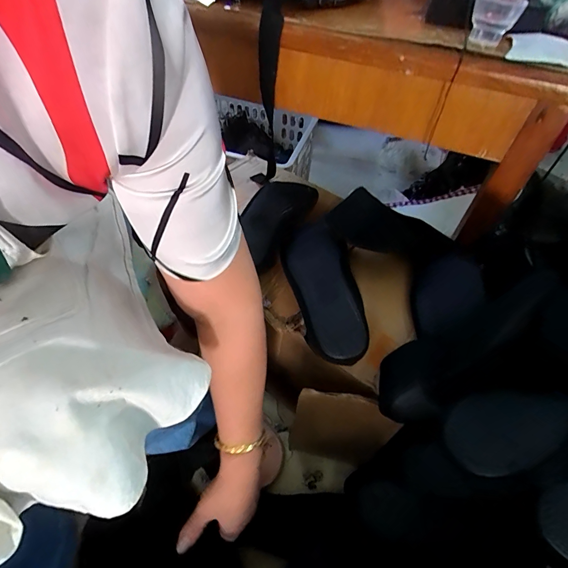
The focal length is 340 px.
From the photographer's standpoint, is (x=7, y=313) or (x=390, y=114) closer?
(x=7, y=313)

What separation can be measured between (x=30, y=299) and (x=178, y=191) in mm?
141

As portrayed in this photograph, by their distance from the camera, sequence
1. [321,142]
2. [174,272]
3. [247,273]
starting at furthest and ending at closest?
[321,142] > [247,273] > [174,272]

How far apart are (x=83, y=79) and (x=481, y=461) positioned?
0.385 meters

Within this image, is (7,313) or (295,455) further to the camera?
(295,455)

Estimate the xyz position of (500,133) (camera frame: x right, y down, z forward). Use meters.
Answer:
(0.290, -0.201, 0.450)

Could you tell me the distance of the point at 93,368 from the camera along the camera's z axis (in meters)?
0.245

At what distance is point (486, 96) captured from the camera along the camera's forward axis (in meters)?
0.413

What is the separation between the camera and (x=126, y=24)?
0.158 metres

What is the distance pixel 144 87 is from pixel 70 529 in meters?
0.549

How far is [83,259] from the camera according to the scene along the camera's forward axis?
0.313m

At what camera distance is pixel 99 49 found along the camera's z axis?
0.524ft

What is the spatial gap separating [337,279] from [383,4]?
51.9cm

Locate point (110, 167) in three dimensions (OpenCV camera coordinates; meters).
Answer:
(-0.105, -0.070, 0.204)

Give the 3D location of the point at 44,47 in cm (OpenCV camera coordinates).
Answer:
(-11.1, -10.9, 15.6)

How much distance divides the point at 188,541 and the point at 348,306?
1.117ft

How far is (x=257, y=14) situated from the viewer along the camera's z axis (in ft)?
1.476

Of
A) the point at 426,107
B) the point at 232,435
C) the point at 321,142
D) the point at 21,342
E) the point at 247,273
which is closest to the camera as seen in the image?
the point at 21,342

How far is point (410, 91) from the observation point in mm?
438

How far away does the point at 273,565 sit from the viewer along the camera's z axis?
1.687ft

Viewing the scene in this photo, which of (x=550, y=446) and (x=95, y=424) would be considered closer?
(x=95, y=424)

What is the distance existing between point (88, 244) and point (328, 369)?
0.339m

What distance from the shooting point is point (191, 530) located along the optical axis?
401 millimetres
